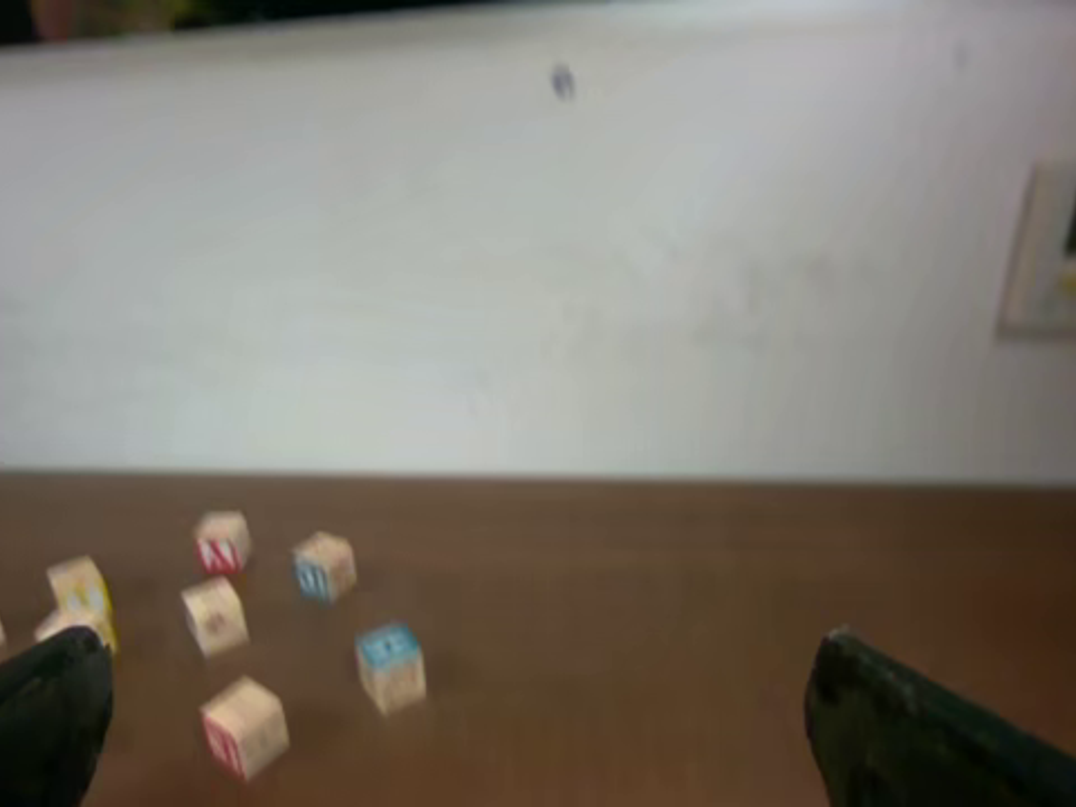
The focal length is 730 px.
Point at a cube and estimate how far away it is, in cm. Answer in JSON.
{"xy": [245, 727], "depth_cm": 37.1}
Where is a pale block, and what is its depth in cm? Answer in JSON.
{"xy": [209, 601], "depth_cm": 47.0}
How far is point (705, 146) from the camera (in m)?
0.552
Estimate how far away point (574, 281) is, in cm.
60.7
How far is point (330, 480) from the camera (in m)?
0.690
